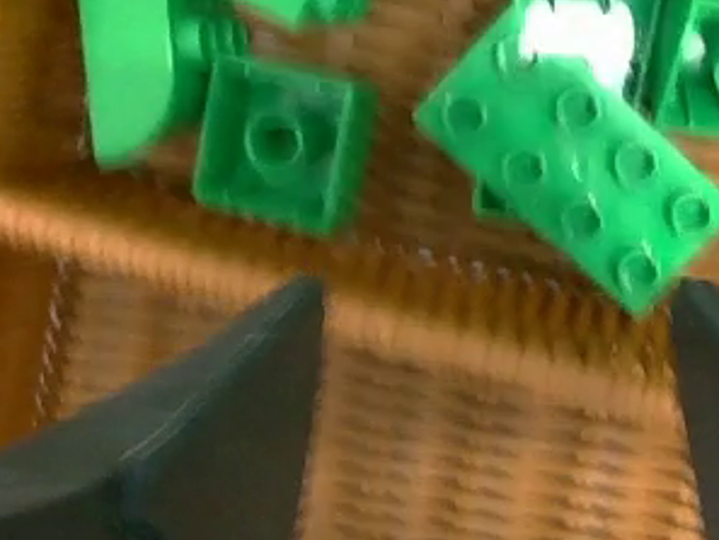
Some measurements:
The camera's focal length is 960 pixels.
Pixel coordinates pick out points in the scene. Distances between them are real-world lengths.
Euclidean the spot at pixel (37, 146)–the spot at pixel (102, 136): 2.0cm
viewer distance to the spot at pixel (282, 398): 12.4cm
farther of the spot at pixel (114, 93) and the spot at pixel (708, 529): the spot at pixel (114, 93)
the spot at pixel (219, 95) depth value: 20.0cm
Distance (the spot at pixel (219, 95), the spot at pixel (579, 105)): 7.4cm
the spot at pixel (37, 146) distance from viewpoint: 21.0cm
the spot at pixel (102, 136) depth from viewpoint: 19.8cm
